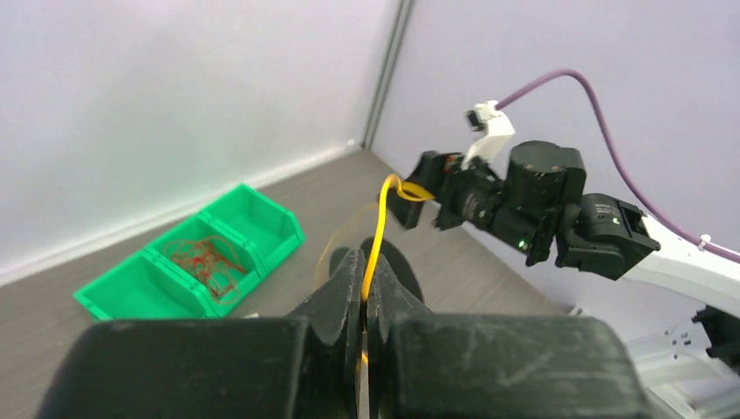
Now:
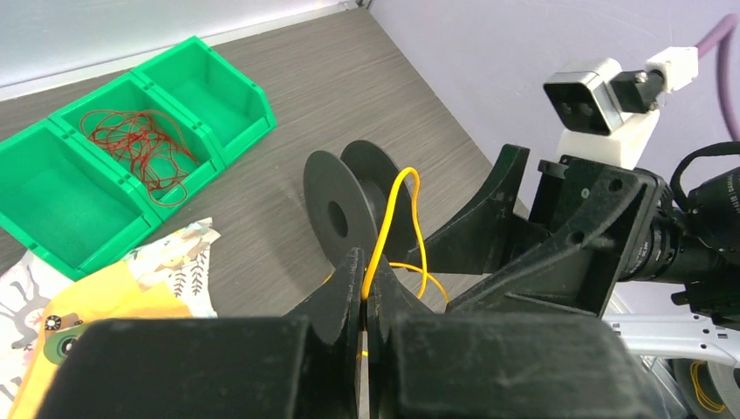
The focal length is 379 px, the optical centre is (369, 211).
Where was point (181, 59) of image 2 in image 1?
[233, 200]
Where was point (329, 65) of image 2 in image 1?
[343, 192]
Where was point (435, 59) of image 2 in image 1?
hidden
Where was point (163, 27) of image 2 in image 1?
[219, 181]
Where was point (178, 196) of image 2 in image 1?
[233, 297]
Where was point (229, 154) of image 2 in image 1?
[269, 264]
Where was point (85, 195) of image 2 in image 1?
[161, 306]
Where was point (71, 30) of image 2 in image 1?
[159, 191]
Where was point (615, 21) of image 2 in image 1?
[549, 126]
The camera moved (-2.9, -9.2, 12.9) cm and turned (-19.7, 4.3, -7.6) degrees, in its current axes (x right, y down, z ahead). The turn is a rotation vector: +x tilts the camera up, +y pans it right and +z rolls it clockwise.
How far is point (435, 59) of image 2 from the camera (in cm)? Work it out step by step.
Match in image 1: hidden, so can't triangulate
Depth by eye: about 84.9 cm
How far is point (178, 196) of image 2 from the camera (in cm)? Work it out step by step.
Match in image 1: (233, 297)
Lens distortion: small
Without the rotation = (233, 297) rotated by (19.7, -4.3, 7.6) degrees = (200, 145)
Shift in y = 145 - 196 = -51 px
Pixels from centre = 145 - 211 = -66 px
Depth = (focal length * move down - pixels from centre * move ahead) / shift = (379 * (-9.2) - (-66) * 12.9) / (-51) = (-3486.8 - (-851.4)) / (-51) = -2635.4 / (-51) = 51.7 cm
